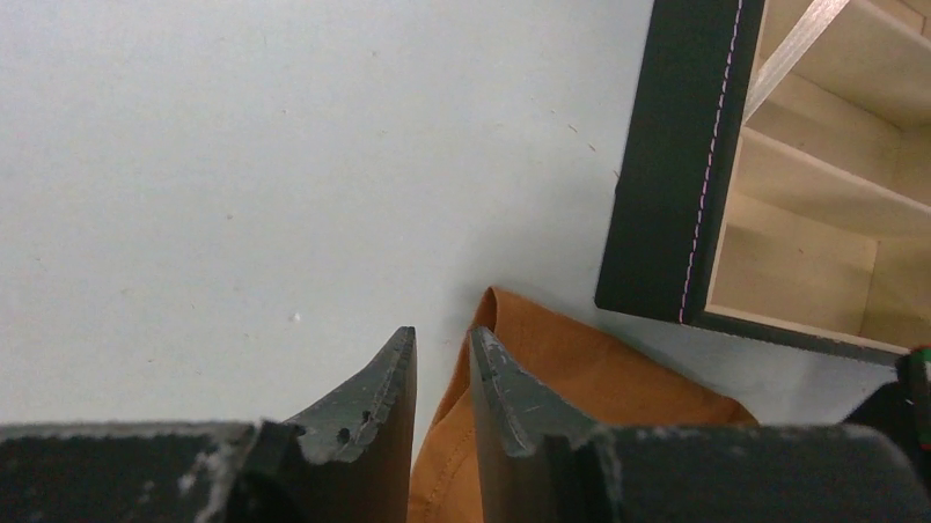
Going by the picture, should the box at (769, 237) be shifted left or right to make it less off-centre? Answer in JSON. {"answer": "left"}
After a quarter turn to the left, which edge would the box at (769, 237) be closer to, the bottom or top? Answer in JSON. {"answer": "top"}
